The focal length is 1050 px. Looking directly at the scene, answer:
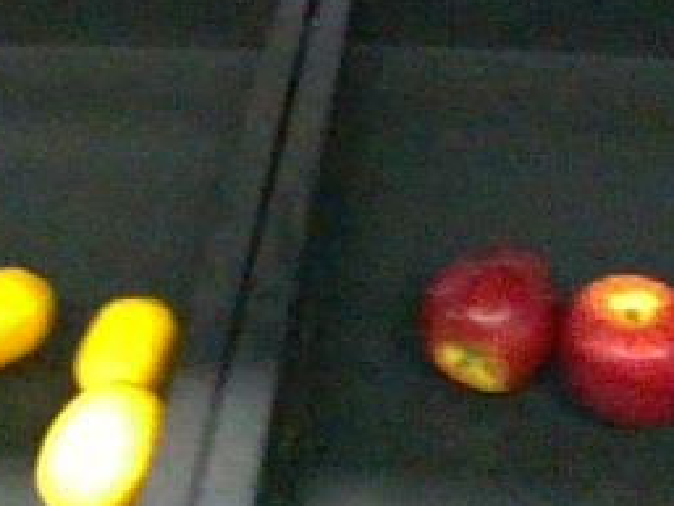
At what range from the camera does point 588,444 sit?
611 mm

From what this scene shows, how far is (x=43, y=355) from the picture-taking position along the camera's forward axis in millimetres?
676

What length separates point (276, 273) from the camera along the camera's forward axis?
59.4 cm

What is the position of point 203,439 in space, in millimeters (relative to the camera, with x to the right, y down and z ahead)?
(-64, 88, 505)

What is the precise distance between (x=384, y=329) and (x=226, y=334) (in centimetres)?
15.6

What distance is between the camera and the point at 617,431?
2.030 ft

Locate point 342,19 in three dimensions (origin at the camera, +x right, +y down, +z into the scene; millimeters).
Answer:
(4, -194, 855)

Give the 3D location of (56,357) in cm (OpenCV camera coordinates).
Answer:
(-18.1, 6.7, 67.4)

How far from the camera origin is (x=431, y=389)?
64.5 cm

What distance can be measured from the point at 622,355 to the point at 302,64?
0.352 m

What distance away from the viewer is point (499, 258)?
2.128 feet

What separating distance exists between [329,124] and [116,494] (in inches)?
12.45

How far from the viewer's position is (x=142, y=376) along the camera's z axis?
598 millimetres

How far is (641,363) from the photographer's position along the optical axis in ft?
1.909

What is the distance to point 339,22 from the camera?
85.2 centimetres
